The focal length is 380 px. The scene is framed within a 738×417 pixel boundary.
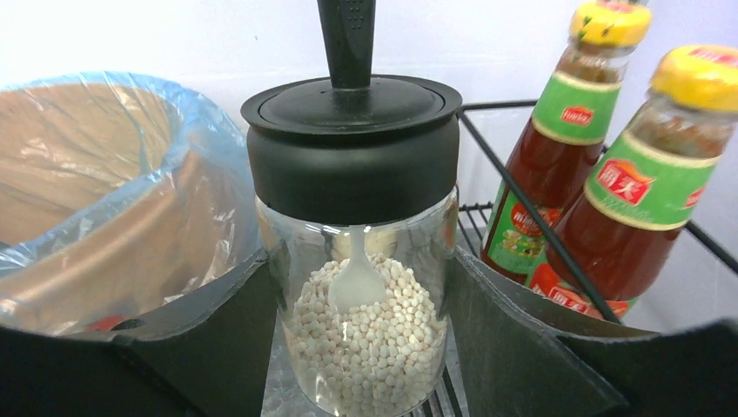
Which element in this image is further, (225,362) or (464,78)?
(464,78)

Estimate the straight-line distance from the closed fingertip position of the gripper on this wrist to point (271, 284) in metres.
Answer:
0.04

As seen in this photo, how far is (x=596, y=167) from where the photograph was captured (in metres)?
0.17

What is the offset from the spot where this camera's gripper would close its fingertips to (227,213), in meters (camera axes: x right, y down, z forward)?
(-0.083, -0.015, 0.076)

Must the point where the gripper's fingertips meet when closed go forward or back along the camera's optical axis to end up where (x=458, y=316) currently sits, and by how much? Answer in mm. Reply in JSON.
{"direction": "back", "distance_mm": 24}

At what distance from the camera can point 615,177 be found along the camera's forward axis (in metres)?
0.16

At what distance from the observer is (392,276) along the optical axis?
4.33 inches

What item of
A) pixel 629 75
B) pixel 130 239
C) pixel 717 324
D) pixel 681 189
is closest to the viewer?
pixel 717 324

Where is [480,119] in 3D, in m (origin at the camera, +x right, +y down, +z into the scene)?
(0.130, -0.102, 0.428)

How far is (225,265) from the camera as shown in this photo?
0.23 m

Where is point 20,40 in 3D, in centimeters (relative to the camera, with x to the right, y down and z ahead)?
(-29.6, -14.5, 32.0)

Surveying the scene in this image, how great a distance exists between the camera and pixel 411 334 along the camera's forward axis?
0.391 feet

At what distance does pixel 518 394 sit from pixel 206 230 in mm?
191

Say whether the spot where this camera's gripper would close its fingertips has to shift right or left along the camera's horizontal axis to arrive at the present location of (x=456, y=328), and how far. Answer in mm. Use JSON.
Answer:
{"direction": "right", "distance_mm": 32}

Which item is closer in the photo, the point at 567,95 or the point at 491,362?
the point at 491,362

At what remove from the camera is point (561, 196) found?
227 millimetres

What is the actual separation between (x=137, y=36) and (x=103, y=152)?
0.11 metres

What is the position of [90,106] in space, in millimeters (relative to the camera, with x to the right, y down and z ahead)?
(-239, -89, 322)

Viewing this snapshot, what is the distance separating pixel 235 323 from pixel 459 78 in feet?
1.20

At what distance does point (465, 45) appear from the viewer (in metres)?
0.37

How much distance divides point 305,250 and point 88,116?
0.33m

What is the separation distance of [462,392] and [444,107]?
1.087ft

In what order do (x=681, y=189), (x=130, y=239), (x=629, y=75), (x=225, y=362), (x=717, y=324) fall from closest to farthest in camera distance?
(x=717, y=324) → (x=225, y=362) → (x=681, y=189) → (x=130, y=239) → (x=629, y=75)

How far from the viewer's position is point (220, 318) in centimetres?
8.4

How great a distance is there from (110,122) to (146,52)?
72mm

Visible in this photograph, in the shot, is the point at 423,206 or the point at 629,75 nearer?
the point at 423,206

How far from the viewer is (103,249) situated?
0.18 m
